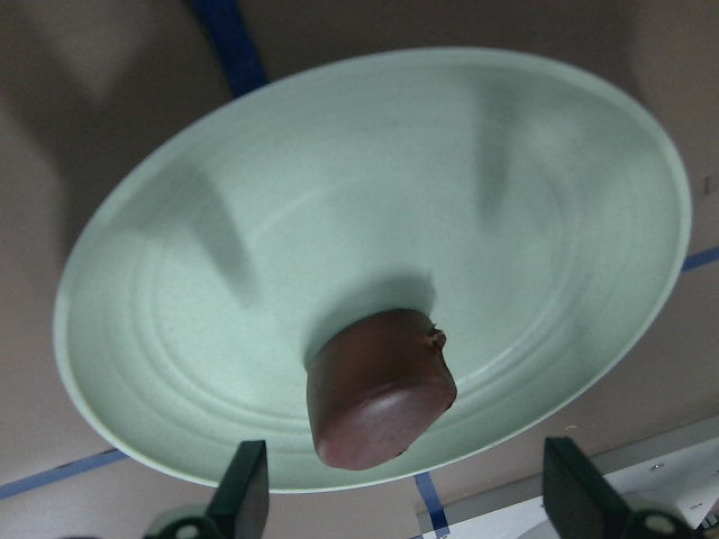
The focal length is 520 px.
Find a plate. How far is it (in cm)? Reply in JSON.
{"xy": [490, 191], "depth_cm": 16.2}
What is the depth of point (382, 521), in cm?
35.1
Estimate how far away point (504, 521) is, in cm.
36.6
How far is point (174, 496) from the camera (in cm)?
26.3
